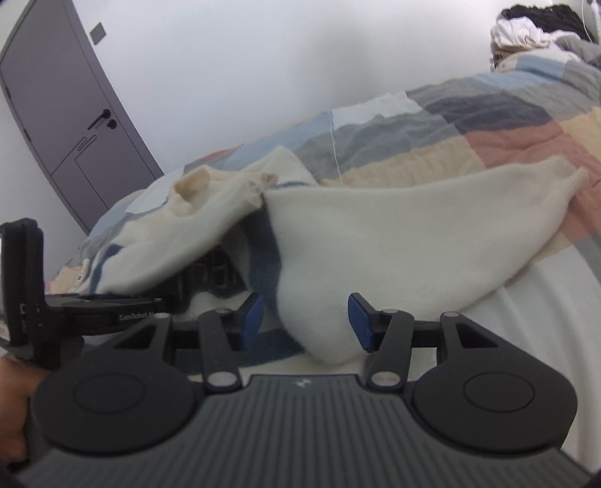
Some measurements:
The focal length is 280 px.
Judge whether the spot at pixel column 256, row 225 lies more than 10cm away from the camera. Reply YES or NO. YES
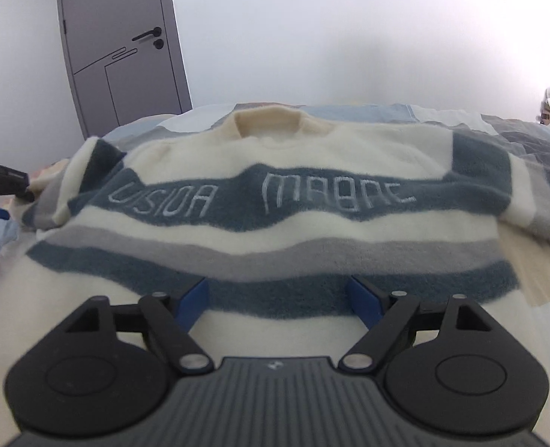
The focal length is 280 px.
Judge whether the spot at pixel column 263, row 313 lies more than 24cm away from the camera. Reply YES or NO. NO
